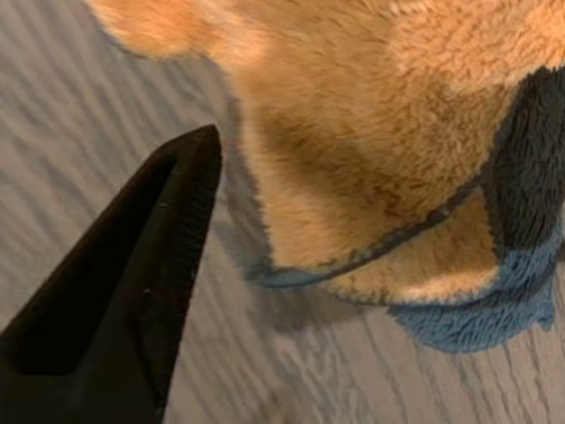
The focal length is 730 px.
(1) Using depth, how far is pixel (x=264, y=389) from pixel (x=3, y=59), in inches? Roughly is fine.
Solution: Somewhere around 5 in.
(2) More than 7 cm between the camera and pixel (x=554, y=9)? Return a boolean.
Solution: True
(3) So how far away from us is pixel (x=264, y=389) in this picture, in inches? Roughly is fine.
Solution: It's 9 in away.
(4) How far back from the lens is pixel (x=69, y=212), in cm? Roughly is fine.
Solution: 21 cm.
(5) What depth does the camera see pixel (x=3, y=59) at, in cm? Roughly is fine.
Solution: It's about 19 cm away.
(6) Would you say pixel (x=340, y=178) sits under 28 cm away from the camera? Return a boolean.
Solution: True
